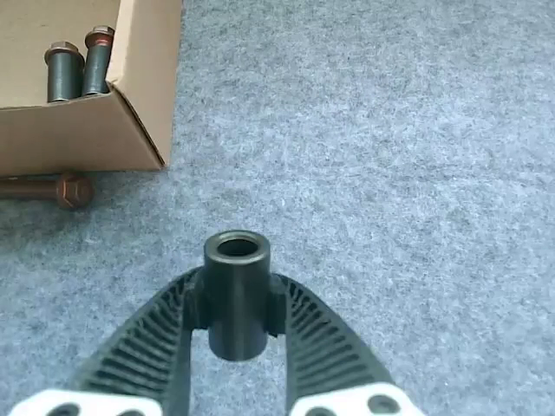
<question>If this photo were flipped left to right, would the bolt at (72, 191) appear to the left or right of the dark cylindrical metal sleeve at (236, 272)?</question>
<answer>right</answer>
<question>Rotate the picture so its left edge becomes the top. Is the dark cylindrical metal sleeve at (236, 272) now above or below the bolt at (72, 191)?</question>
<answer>below</answer>
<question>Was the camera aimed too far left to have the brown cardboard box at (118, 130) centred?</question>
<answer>no</answer>
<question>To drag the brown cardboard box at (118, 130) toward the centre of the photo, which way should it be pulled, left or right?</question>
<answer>right</answer>
